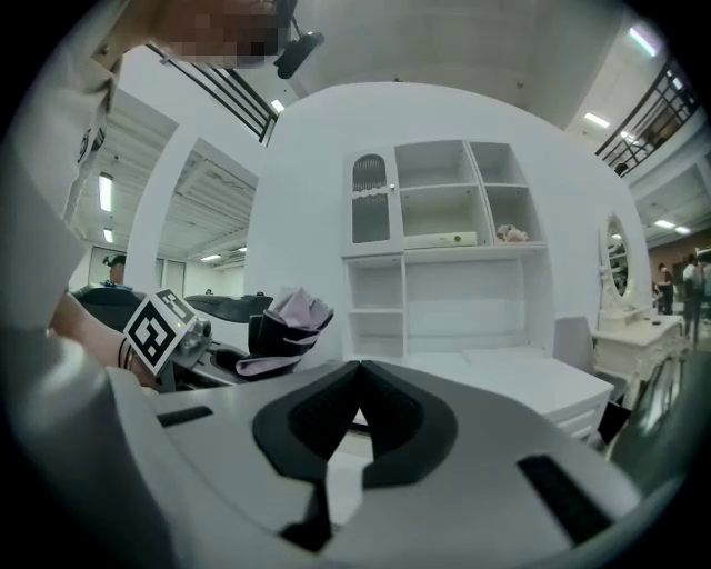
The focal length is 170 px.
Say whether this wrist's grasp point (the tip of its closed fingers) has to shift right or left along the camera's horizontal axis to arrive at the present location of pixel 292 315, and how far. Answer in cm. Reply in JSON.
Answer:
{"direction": "left", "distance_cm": 7.1}

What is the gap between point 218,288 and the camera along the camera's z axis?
16.349 feet

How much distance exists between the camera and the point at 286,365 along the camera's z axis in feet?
0.610

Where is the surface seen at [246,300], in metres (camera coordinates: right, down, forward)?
(-0.545, 0.091, 0.721)

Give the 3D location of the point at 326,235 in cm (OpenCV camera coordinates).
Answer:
(-22.7, -32.4, 112.7)

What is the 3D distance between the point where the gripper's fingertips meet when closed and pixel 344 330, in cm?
69.8

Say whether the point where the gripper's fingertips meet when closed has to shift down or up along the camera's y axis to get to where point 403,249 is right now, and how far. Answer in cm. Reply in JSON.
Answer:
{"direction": "up", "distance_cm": 19.3}

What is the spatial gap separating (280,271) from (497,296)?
1.460 meters

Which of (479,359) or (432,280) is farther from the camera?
(432,280)

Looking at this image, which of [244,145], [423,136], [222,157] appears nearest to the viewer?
[423,136]

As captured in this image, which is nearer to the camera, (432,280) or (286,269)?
(432,280)

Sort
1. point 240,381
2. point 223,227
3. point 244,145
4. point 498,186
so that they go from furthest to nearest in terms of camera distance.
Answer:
point 223,227 → point 244,145 → point 498,186 → point 240,381

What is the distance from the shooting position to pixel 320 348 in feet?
3.520

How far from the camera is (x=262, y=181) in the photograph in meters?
1.453

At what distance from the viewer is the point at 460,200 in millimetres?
773

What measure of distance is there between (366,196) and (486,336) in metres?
0.987

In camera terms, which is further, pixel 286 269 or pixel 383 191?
pixel 286 269

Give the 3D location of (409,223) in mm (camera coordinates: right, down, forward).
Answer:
(300, -344, 945)

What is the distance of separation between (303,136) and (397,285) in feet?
5.651

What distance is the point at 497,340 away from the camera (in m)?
0.751

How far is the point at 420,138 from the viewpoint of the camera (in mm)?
959

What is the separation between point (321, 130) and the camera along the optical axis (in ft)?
4.153

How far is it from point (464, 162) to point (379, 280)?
2.743 ft

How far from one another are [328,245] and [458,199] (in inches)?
32.92

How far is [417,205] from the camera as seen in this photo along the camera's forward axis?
2.806ft

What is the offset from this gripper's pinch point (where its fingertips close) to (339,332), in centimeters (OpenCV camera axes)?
(-11.7, 27.2, 93.2)

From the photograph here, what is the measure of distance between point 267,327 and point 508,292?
3.629 feet
